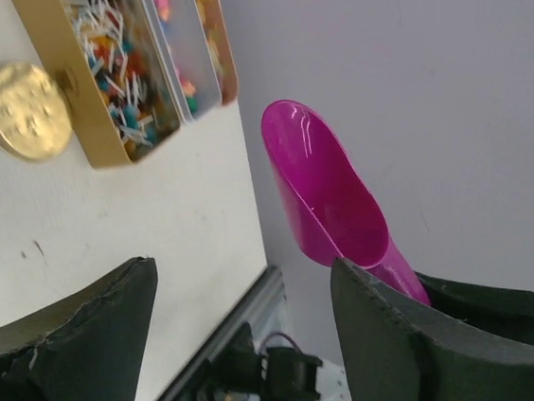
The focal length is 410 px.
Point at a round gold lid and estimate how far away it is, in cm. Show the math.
Position in the image: (21, 100)
Edge pixels: (2, 67), (47, 158)
Apparent size = sqrt((47 - 2)**2 + (158 - 67)**2) = 102 px
Physical size ~ 8.0 cm
Depth = focal length * physical size / apparent size = 410 * 8.0 / 102 = 32.2 cm
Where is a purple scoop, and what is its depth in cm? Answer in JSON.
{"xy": [333, 211], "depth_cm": 24.0}
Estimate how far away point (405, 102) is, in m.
0.736
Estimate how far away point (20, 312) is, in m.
0.343
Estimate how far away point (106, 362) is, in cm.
9.8
